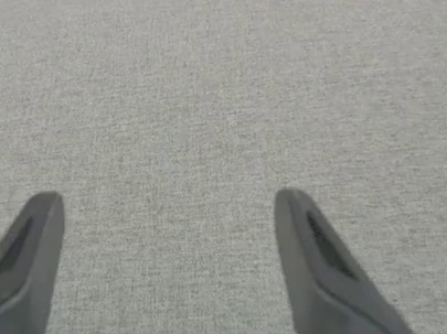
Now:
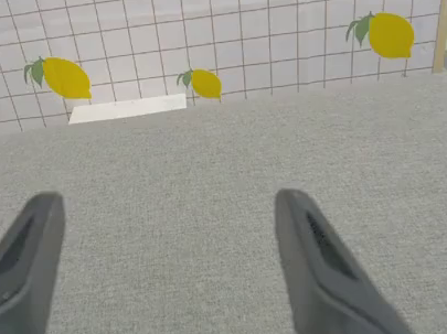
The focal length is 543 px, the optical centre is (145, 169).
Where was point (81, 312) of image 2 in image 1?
[84, 148]
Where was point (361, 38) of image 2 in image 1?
out of view
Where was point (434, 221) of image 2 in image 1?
out of view
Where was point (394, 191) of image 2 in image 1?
out of view
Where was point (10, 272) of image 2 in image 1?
on the gripper
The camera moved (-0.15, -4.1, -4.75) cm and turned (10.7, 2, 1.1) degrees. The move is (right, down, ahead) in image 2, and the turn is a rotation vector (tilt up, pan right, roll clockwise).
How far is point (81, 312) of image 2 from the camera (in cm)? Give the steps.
Same point in image 1: (84, 148)
Lens distortion: small
With the camera's turn undone = (84, 148) rotated by (-10.7, -2, -1.1) degrees = (65, 252)
Parallax in y = 252 - 312 = -60 px
Pixels from centre = 252 - 169 = 83 px
Depth = (focal length * move down - pixels from centre * move ahead) / parallax = (543 * (-4.1) - 83 * (-4.75)) / (-60) = (-2226.3 - (-394.25)) / (-60) = -1832.05 / (-60) = 30.5 cm
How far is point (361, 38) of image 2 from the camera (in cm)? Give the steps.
Same point in image 1: out of view, so can't triangulate
Depth ≈ 95.0 cm
